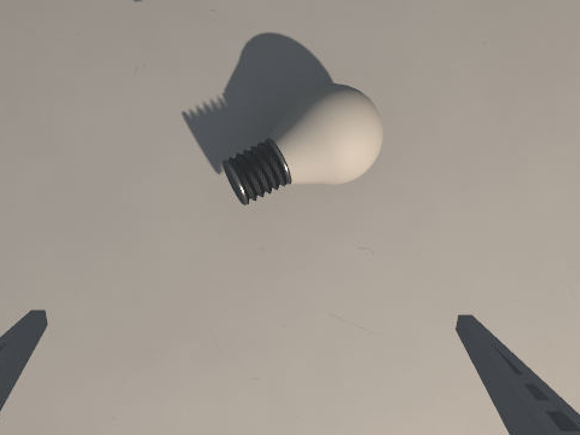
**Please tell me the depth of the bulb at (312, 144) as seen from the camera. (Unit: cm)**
24.0cm

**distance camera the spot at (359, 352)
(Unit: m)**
0.278m

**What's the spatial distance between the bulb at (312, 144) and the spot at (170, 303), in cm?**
11.1cm

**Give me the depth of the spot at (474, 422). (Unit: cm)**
28.4cm

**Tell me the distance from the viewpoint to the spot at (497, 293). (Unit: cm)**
29.5cm

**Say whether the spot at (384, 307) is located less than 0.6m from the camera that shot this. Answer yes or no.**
yes

